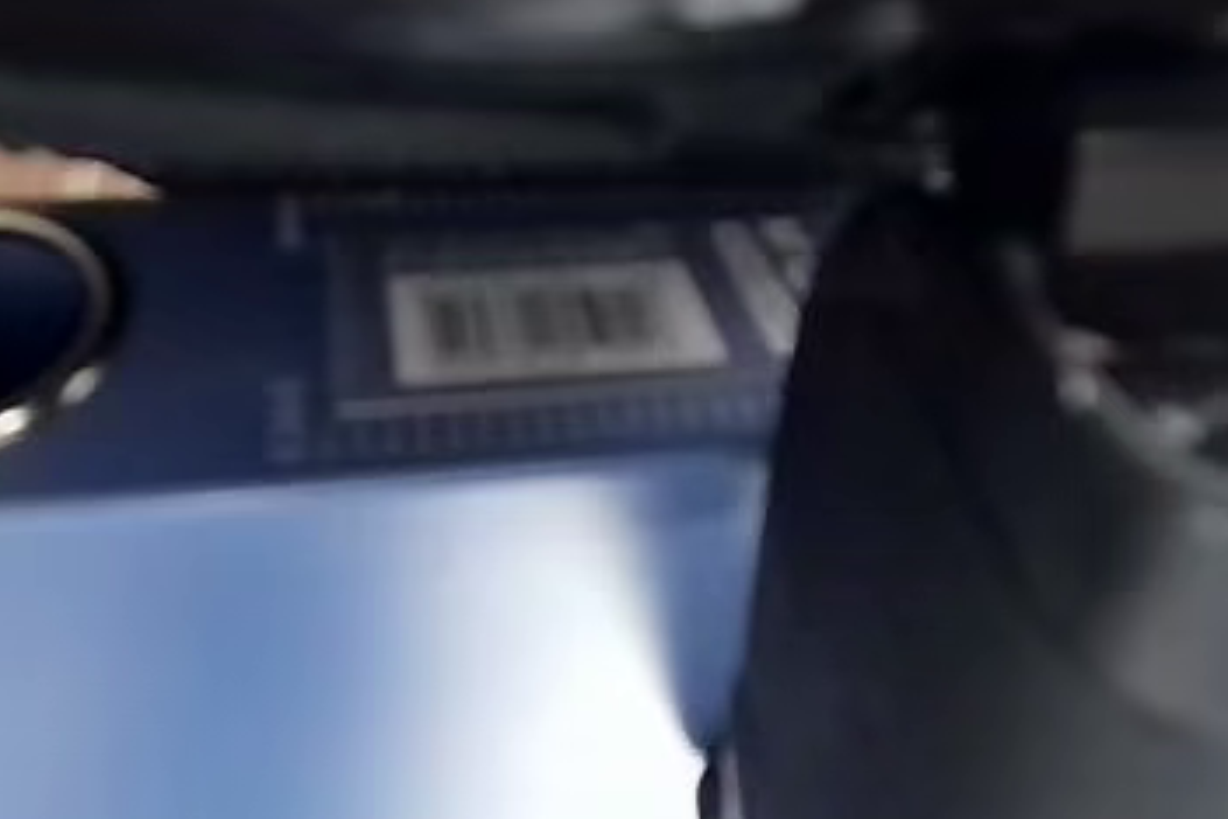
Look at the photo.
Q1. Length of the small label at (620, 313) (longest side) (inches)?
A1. 0.7 in

